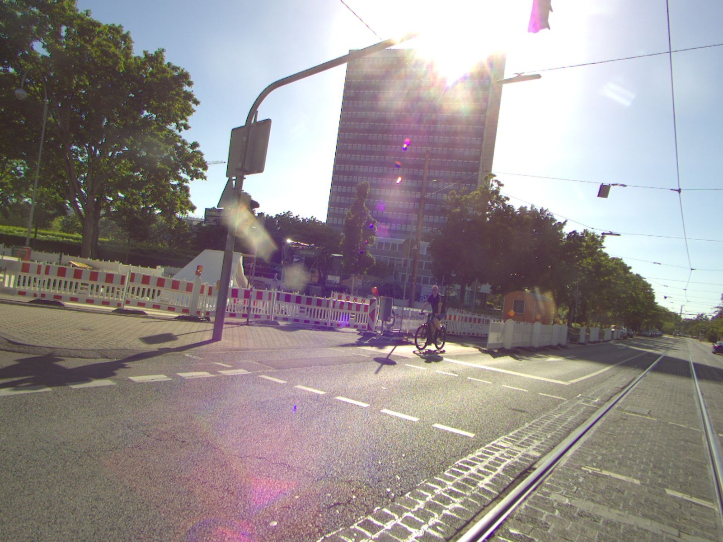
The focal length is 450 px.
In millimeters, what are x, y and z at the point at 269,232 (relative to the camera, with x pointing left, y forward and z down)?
(10863, 52478, -4313)

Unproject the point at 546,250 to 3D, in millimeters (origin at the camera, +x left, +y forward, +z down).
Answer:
(-15576, 38051, -1627)

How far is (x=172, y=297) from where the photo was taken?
17444 mm

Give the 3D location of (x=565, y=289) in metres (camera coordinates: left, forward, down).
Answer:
(-22.28, 49.37, 1.96)

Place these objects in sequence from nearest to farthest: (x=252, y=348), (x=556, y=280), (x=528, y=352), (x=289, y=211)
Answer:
(x=252, y=348)
(x=528, y=352)
(x=556, y=280)
(x=289, y=211)

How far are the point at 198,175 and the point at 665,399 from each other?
2097 cm

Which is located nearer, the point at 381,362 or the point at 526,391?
the point at 526,391

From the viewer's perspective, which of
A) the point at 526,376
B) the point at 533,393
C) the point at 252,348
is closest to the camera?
the point at 533,393

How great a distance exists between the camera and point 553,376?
1117cm

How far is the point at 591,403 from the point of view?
27.4 ft

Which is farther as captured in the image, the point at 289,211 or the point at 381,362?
the point at 289,211

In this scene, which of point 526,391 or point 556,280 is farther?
point 556,280

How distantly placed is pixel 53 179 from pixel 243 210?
823 inches

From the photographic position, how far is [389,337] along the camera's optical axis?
13.8 m

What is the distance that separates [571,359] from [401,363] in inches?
398

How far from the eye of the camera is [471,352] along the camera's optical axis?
1436cm

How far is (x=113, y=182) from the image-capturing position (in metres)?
22.3

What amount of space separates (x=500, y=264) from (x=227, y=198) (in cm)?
3299

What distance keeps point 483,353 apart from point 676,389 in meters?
5.19

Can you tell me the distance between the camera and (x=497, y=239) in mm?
30556

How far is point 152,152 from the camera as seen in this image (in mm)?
20350

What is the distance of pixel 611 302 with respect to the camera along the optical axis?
253 feet

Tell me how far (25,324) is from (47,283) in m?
11.7
